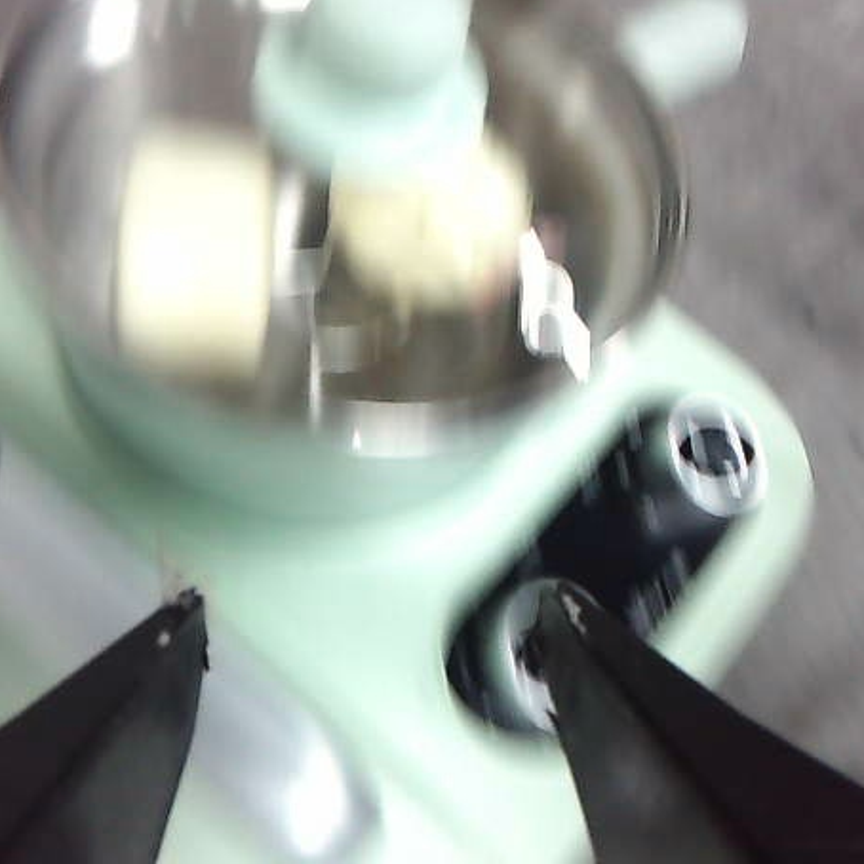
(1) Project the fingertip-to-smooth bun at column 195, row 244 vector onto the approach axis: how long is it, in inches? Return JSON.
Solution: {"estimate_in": 4.1}
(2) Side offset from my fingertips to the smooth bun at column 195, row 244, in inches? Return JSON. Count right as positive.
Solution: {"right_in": -1.8}
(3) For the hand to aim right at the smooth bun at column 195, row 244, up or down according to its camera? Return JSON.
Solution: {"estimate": "up"}
